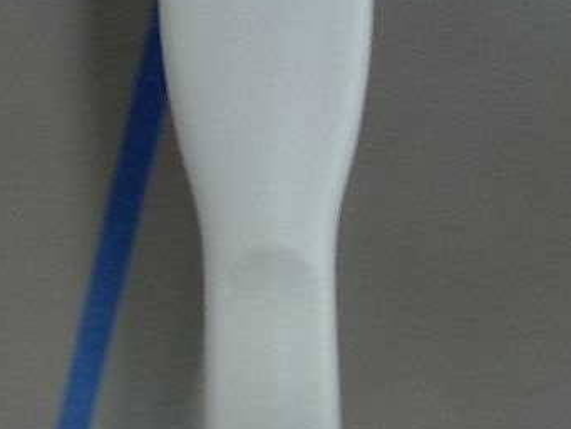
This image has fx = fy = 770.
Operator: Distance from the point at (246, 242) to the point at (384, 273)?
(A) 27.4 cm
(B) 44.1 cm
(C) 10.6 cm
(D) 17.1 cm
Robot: C
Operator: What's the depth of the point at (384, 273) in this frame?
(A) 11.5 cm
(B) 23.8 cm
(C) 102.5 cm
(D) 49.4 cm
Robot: B
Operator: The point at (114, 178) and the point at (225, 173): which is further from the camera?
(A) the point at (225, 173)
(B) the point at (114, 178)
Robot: B
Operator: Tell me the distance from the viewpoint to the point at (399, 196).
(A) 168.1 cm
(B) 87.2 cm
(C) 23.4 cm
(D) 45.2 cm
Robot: C
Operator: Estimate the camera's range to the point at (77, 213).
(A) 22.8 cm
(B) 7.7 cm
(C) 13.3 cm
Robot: A
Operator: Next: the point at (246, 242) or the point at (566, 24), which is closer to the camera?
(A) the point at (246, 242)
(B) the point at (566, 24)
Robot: A
